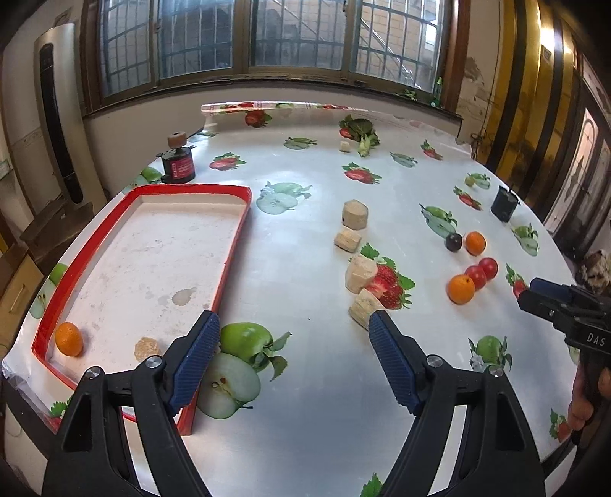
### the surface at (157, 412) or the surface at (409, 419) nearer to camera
The surface at (157, 412)

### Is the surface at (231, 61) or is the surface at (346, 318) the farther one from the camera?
The surface at (231, 61)

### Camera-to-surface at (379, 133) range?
Around 596 mm

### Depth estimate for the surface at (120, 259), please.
Around 242 mm

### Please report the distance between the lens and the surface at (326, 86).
Around 1095 mm

